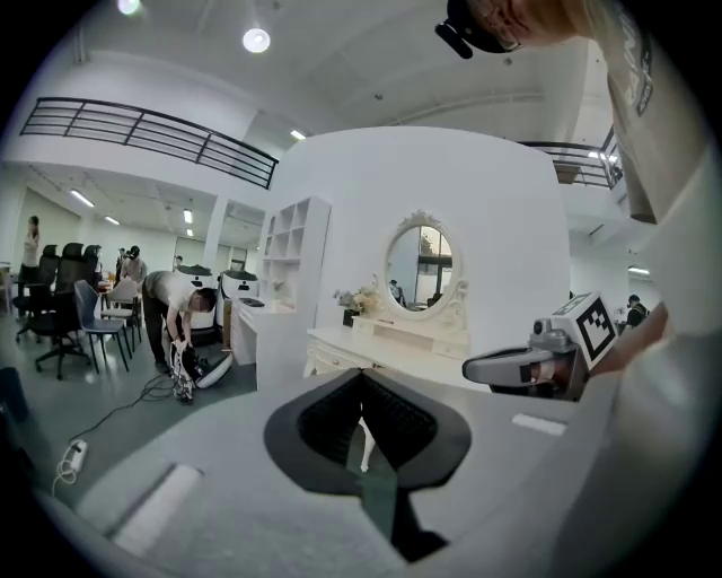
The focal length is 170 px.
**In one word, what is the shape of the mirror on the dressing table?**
Oval

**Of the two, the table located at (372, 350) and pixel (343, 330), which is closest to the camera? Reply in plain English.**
Closer: the table located at (372, 350)

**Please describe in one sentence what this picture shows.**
A fisheye view shows a large indoor space with a white dressing table and mirror in front of a white partition, a dark gripper in the foreground, chairs and several people on the left, and part of a person close to the camera on the right.

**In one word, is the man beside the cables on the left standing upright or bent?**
Bent

